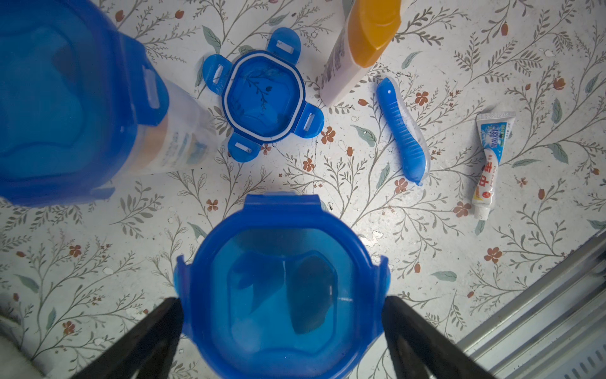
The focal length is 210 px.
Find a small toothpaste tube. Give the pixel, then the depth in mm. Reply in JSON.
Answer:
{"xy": [490, 157], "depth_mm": 217}

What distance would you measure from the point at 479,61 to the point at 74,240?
47.8 centimetres

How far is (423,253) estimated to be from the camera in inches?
9.42

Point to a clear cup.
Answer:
(282, 249)

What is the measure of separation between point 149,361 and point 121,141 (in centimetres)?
8.1

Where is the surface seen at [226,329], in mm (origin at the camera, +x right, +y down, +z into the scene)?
(-28, 60, 95)

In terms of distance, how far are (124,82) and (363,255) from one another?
12.1 centimetres

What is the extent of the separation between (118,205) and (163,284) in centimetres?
9.8

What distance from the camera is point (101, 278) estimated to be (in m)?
0.247

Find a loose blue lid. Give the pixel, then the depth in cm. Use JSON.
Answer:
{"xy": [262, 98], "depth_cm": 22.1}

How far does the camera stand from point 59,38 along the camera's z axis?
0.278ft

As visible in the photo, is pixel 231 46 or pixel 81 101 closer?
pixel 81 101

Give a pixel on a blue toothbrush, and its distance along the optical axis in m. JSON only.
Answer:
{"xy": [401, 131], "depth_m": 0.216}

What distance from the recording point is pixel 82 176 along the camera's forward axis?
0.090 metres

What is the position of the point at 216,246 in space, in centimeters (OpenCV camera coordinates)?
(-3.0, 2.3, 8.8)

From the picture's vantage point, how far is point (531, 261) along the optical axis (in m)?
0.240

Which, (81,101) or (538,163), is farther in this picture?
(538,163)

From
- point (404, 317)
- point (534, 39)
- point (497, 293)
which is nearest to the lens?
point (404, 317)

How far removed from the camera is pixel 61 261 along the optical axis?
245 mm

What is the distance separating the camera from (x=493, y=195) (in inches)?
8.69

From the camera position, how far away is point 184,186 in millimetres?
234
